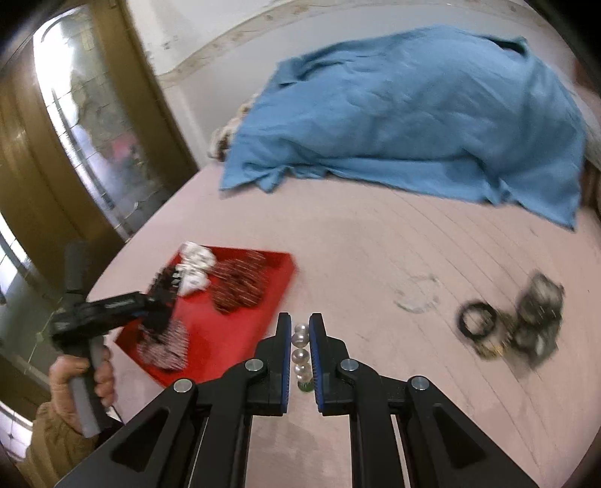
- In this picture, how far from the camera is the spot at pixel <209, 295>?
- About 0.345 m from the camera.
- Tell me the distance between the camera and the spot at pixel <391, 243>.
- 0.330 m, roughly.
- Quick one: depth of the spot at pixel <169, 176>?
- About 1.043 m from the camera.
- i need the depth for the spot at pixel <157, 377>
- 0.244 m from the camera.
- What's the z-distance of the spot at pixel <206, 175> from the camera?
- Somewhere near 0.767 m.
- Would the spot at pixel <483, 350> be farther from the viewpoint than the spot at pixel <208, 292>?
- nope
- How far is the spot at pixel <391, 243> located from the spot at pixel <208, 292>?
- ~0.297 m
